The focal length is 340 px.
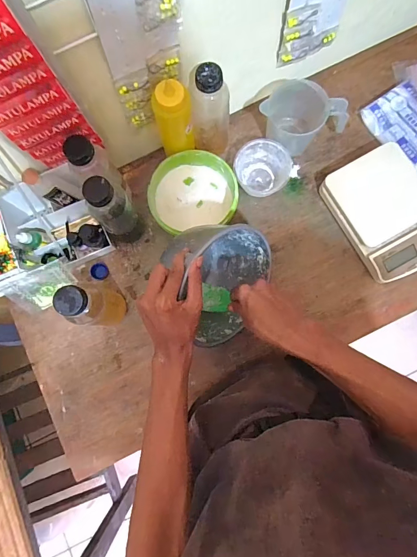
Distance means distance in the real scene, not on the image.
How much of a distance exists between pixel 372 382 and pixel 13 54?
503 millimetres

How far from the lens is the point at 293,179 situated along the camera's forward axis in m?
0.659

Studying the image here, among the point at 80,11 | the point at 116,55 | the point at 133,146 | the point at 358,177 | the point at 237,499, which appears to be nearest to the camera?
the point at 237,499

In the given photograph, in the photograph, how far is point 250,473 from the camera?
13.48 inches

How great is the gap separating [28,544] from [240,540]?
0.423m

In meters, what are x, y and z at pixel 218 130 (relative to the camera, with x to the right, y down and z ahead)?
(0.017, -0.256, 0.594)

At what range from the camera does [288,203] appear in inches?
25.73

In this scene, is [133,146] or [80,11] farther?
[133,146]

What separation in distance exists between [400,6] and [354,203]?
365mm

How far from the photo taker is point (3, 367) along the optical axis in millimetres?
944

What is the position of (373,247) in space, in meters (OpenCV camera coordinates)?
(0.285, -0.054, 0.597)

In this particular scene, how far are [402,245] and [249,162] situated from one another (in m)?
0.313

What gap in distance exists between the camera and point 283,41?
542 millimetres

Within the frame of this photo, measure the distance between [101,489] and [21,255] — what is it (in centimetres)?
72.1

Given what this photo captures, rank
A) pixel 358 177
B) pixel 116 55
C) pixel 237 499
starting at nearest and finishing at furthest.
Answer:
pixel 237 499 → pixel 116 55 → pixel 358 177

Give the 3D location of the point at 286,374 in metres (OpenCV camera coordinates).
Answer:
(0.114, 0.141, 0.507)

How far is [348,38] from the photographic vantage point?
2.034 ft

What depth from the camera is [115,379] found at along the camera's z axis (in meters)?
0.621

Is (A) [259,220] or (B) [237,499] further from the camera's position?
(A) [259,220]

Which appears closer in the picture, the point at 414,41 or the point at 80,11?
the point at 80,11

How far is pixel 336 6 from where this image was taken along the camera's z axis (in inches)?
20.24

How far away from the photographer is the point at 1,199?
57.5cm

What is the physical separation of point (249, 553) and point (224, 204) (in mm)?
521
